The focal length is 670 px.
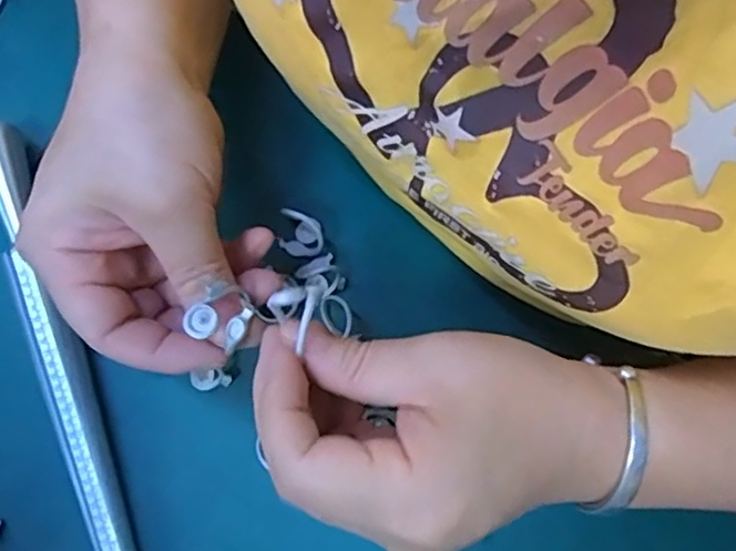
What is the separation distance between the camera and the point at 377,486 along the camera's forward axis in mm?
176

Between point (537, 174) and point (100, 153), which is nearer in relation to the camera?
point (537, 174)

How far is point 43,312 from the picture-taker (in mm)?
280

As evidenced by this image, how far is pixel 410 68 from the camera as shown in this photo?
0.20 meters

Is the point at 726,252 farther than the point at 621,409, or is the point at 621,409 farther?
the point at 621,409

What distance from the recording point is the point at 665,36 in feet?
0.49

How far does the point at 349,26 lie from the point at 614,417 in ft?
0.46

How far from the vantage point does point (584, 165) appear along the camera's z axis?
0.18 metres

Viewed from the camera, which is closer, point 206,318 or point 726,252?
point 726,252

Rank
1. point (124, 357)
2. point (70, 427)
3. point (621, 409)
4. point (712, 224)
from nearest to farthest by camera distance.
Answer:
point (712, 224)
point (621, 409)
point (124, 357)
point (70, 427)

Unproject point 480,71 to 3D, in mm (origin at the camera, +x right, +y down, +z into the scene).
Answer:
(31, -55, 185)

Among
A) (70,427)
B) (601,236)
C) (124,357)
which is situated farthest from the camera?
(70,427)

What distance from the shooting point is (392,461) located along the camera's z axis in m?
0.18

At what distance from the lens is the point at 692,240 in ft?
0.53

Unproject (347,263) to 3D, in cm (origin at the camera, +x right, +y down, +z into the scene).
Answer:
(-0.9, -0.5, 30.5)

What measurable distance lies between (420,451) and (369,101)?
110mm

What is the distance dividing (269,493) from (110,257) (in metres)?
0.12

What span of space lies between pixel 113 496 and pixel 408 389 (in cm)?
14.8

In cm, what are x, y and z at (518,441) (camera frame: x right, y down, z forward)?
(4.3, 4.7, 18.7)

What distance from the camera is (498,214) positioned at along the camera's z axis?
205mm

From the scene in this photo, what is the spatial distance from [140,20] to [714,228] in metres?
0.19

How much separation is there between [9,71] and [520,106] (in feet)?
0.87

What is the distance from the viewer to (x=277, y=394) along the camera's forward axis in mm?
196
